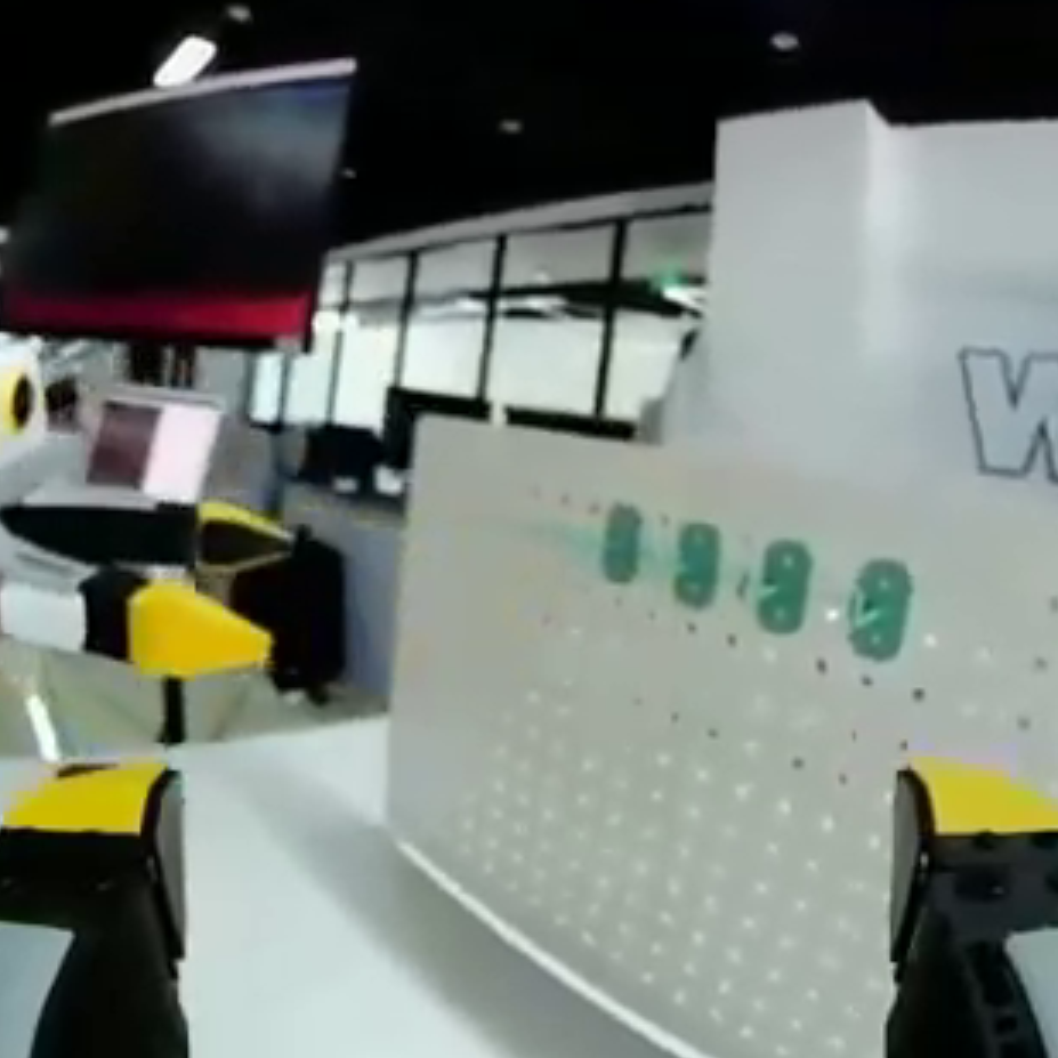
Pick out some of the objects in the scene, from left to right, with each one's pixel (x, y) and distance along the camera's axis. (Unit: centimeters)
computer monitor: [162, 446], 88.6 cm
linear ceiling light: [190, 56], 272.7 cm
computer monitor: [347, 457], 307.3 cm
computer monitor: [402, 412], 309.2 cm

